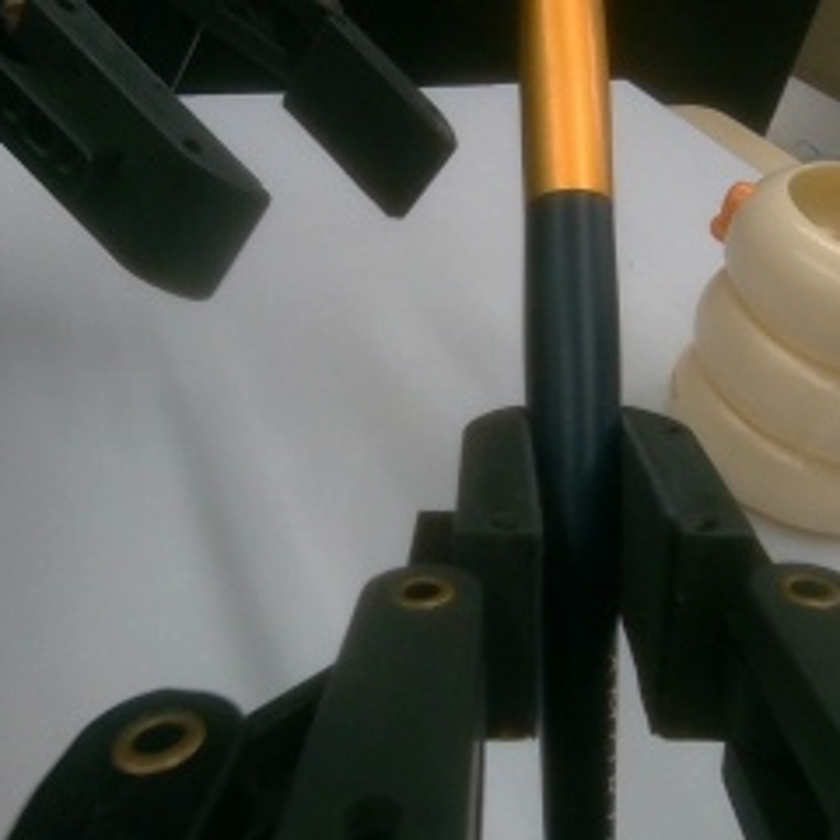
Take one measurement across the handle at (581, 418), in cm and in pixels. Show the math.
Actual size ≈ 1.0 cm
Opposite edges: (530, 420), (621, 418)
Apparent size = √((621 − 530)² + (420 − 418)²) = 91 px
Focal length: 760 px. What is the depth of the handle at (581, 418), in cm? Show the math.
Depth = focal length × actual size / apparent size = 760 × 1.0 / 91 = 8.4 cm
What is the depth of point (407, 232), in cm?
37.5
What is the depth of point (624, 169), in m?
0.473
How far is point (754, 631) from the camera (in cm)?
6.4
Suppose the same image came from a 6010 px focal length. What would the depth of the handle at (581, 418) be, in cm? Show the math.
Depth = focal length × actual size / apparent size = 6010 × 1.0 / 91 = 66.0 cm
